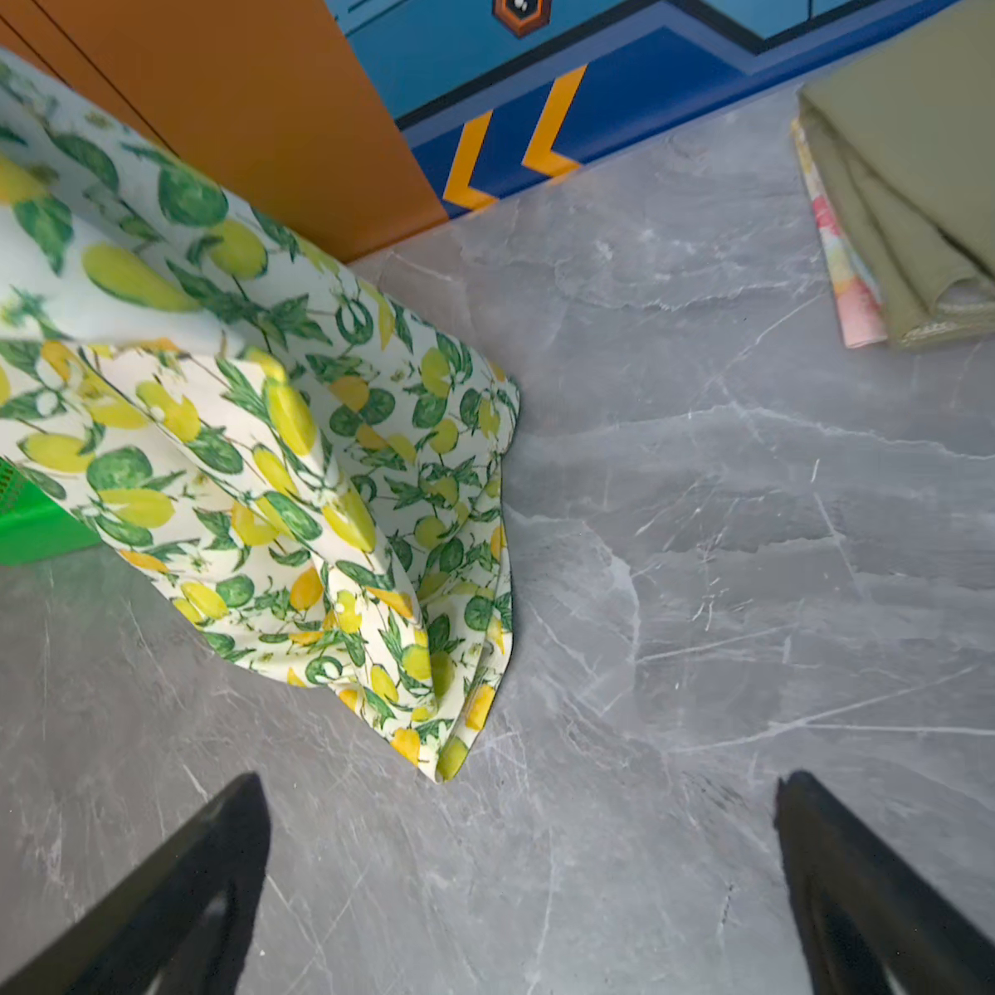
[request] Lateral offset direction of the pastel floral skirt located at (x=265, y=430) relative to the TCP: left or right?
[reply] Left
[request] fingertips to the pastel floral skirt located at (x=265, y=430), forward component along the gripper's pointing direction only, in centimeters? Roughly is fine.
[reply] Approximately 10 cm
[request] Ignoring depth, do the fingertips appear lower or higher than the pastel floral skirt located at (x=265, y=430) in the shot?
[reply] Lower
